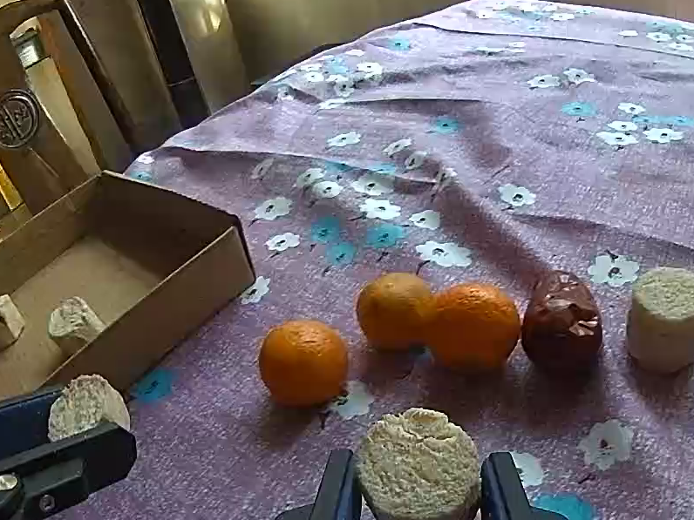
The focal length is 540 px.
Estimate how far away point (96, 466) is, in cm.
13.2
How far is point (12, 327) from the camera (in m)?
0.268
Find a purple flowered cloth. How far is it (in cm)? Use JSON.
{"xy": [478, 140], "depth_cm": 34.2}
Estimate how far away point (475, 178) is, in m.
0.308
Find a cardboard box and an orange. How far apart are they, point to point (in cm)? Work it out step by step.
Cardboard box: pixel (153, 258), depth ≈ 31.1 cm
Orange: pixel (303, 360), depth ≈ 19.7 cm
Gap in the image plane ≈ 13.7 cm
Depth gap = 31.1 - 19.7 = 11.4 cm
Straight-line distance = √(gap in the image plane² + depth gap²) = √(13.7² + 11.4²) = 17.8 cm
